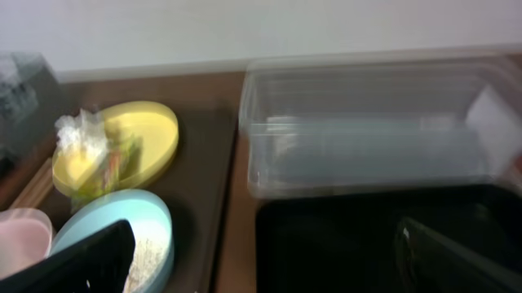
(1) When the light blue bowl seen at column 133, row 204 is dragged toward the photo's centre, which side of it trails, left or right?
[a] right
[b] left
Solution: b
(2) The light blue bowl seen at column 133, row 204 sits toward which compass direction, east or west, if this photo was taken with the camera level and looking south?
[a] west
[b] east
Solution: b
